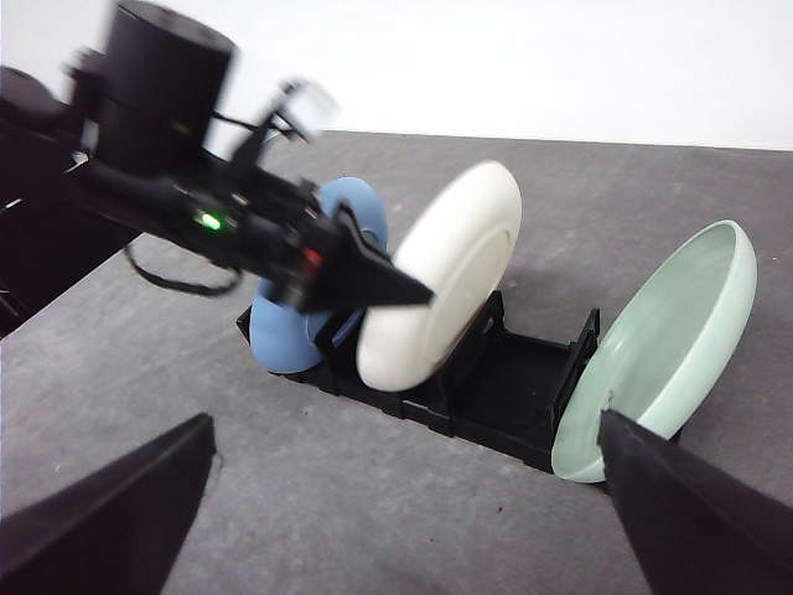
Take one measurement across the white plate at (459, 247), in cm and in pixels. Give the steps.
True size ~ 17.6 cm
Edges: (365, 383), (511, 175)
Size in the image = sqrt((511 - 365)**2 + (383 - 175)**2) = 254 px
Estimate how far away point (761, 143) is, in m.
0.652
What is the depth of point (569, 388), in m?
0.440
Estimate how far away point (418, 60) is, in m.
0.842
